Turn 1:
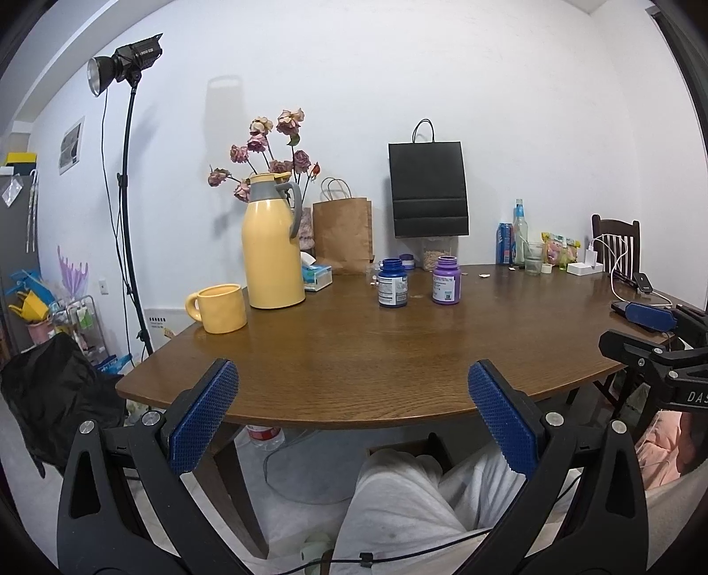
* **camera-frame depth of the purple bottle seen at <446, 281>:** 0.55 m
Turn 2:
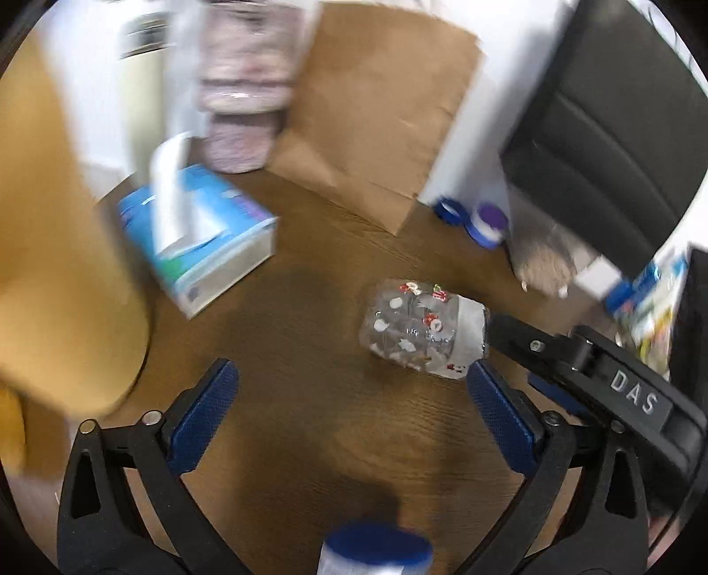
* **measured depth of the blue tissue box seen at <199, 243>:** 0.19 m
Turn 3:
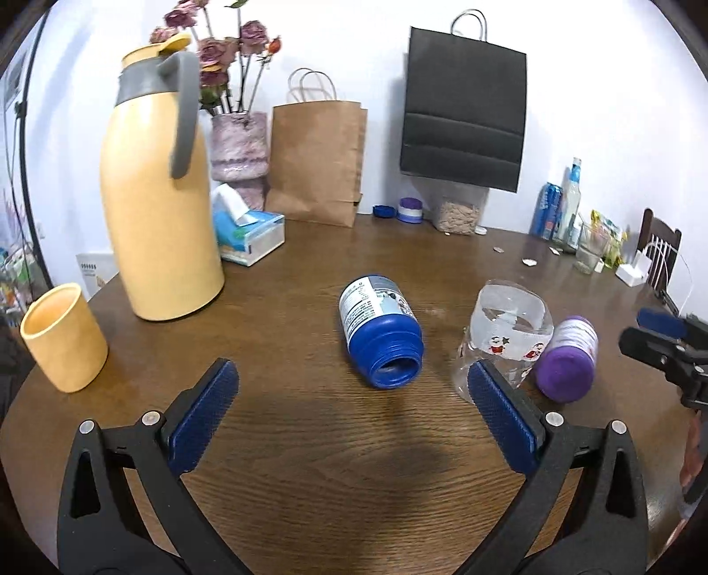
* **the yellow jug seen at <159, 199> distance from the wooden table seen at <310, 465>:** 0.26 m
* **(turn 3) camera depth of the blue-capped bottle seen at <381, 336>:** 0.20 m
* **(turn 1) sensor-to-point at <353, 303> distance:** 0.62 m
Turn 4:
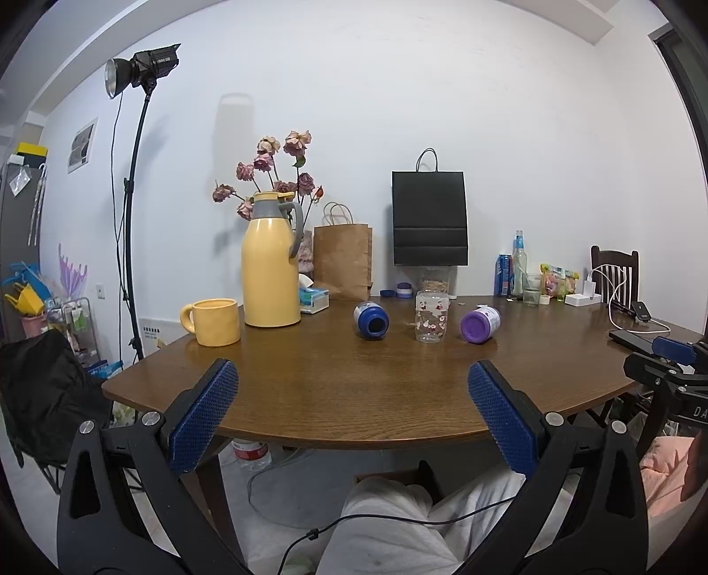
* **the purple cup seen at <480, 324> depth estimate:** 0.47 m
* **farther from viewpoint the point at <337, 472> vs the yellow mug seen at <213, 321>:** The point at <337, 472>
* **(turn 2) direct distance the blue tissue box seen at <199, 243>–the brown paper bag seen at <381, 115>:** 0.24 m
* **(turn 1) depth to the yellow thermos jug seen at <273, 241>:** 0.57 m
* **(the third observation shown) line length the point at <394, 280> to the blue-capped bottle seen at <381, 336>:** 0.19 m
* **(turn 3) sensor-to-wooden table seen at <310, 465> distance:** 0.15 m
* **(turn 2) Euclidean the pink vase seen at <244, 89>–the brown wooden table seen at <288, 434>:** 0.36 m
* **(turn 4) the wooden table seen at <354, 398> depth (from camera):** 0.31 m
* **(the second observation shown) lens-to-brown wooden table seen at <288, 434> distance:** 0.17 m
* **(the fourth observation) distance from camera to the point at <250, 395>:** 0.31 m
